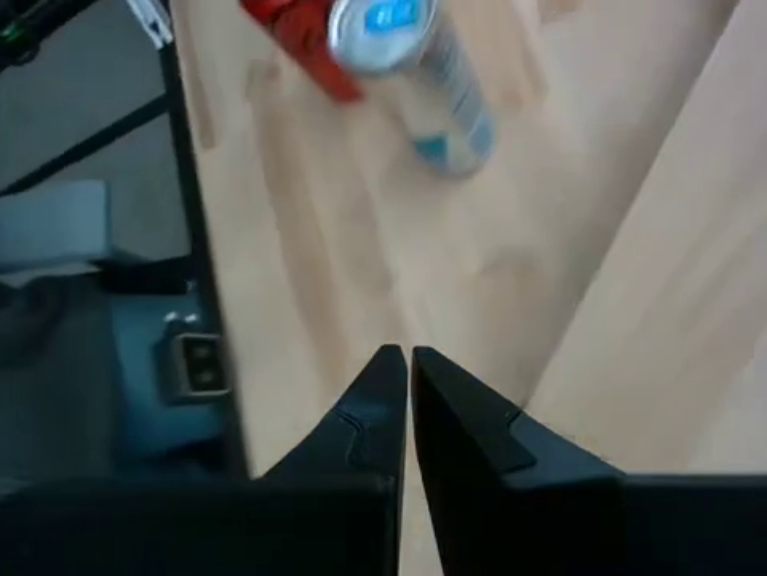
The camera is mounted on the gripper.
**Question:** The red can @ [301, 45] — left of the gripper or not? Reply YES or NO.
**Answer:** YES.

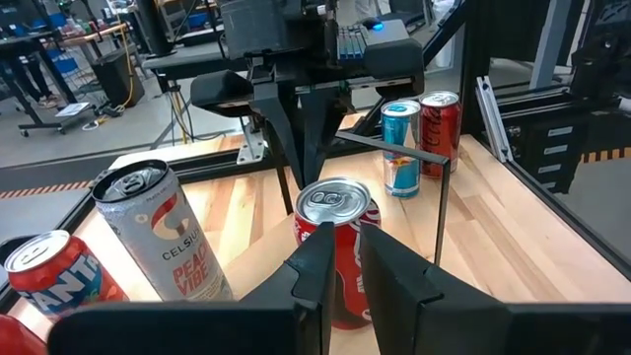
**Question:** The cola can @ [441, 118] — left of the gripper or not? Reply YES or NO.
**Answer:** NO.

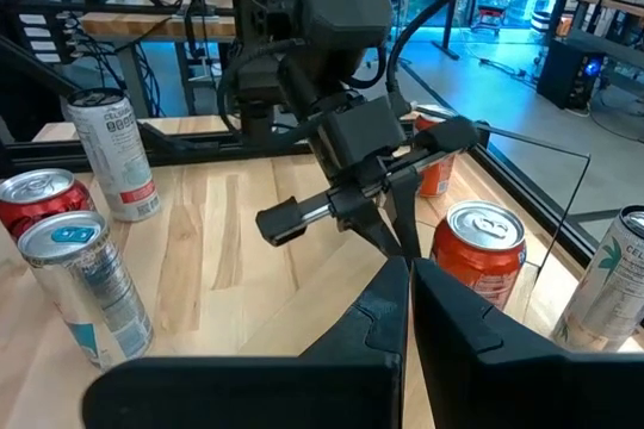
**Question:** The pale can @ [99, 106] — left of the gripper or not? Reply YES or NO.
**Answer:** YES.

